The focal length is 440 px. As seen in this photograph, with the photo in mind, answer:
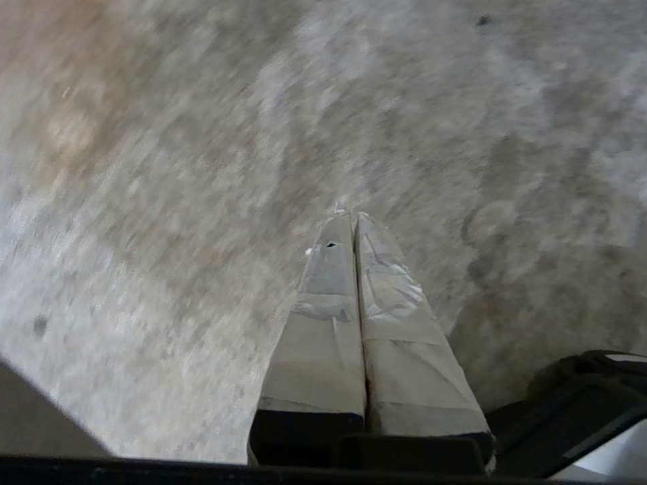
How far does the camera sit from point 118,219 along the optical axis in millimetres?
556

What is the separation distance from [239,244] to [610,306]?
47.7cm

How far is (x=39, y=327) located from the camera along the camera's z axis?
1.860 feet

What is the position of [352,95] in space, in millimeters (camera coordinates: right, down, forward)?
(35, -182, 543)

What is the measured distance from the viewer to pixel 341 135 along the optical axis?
1.793ft

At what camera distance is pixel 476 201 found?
55.0 centimetres

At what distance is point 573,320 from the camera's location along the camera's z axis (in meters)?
0.559

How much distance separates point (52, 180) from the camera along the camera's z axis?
0.554 m

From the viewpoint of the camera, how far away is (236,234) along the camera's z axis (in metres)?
0.555

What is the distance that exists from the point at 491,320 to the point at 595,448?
23.5cm

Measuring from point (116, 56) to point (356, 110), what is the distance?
12.21 inches

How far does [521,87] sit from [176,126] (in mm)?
431

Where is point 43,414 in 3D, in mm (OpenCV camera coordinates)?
(-382, 235, 574)

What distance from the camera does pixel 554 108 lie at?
54.1cm

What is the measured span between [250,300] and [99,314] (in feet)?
0.666

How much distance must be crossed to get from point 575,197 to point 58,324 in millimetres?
685

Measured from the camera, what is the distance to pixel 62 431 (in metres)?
0.575

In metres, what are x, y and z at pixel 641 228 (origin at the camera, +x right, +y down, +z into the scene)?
(0.395, -0.017, 0.550)
